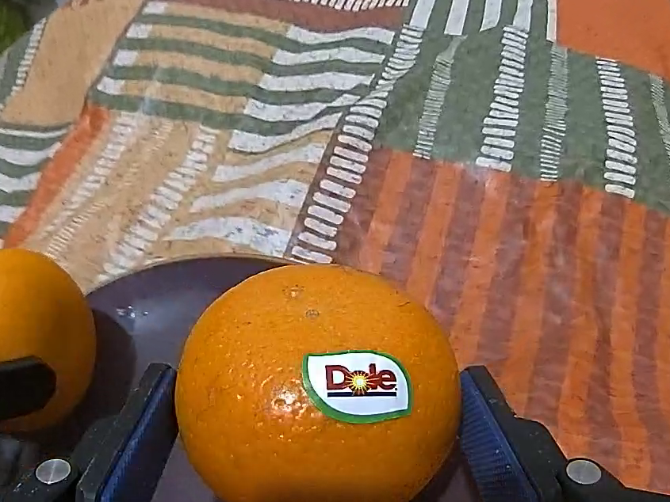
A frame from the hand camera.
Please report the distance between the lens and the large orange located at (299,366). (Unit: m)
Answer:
0.089 meters
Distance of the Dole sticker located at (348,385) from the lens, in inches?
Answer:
3.4 inches
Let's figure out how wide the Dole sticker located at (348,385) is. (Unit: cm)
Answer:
1.3 centimeters
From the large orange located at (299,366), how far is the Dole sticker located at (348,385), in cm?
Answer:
1.0 centimeters
